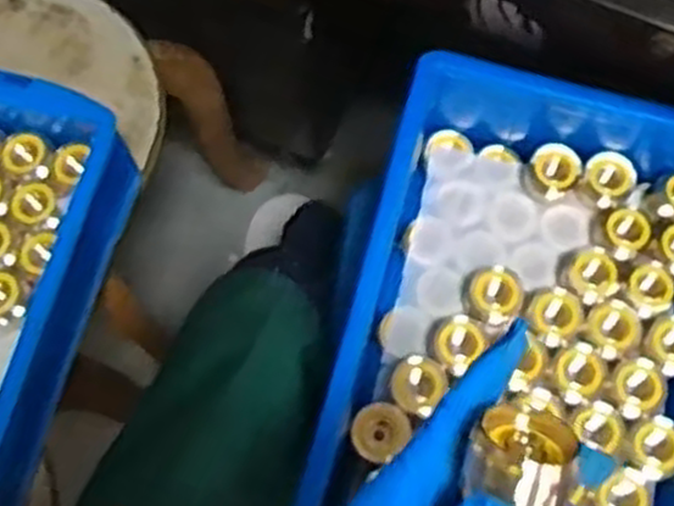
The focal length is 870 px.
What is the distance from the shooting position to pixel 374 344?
2.123 ft

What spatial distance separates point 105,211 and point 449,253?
0.859 ft

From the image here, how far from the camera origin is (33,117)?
69.0 cm

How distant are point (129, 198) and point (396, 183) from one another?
0.25 m

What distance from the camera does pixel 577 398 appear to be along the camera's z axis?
0.62m

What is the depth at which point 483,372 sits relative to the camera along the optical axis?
0.36 meters

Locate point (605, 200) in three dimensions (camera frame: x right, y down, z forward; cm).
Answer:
(21.1, -4.2, 67.0)

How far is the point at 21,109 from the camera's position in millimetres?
682

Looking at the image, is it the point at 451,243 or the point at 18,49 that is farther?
the point at 18,49

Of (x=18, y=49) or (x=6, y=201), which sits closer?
(x=6, y=201)

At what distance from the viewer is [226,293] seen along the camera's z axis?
68.0cm

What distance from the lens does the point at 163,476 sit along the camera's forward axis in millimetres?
564

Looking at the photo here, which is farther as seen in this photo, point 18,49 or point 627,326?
point 18,49

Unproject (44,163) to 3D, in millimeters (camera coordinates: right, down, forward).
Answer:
(-221, -69, 679)

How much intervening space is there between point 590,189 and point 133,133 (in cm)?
38.5

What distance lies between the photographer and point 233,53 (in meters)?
0.94

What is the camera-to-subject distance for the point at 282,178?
1164mm

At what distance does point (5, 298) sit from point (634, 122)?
488mm

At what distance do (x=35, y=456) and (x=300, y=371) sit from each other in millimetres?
204

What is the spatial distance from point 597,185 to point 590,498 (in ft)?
0.75

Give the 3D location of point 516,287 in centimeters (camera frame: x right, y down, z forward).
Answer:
(13.1, 2.4, 62.7)
